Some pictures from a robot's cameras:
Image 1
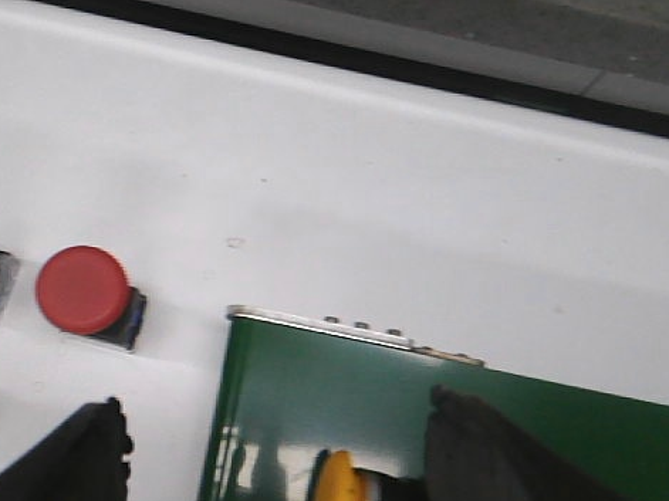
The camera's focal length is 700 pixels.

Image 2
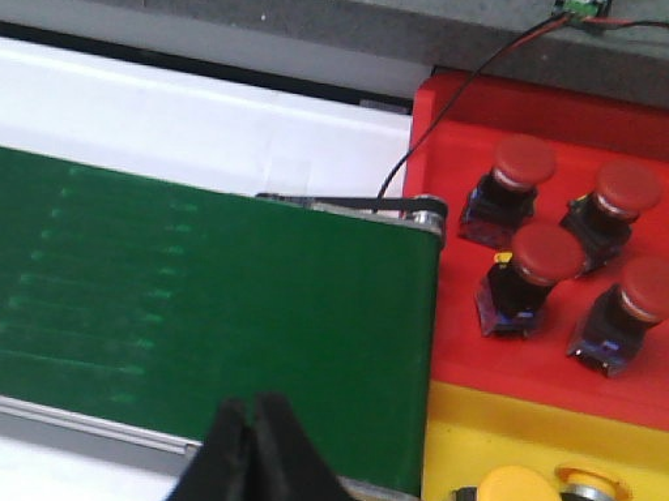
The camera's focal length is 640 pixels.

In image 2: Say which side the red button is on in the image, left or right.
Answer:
Right
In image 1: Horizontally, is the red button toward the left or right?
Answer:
Left
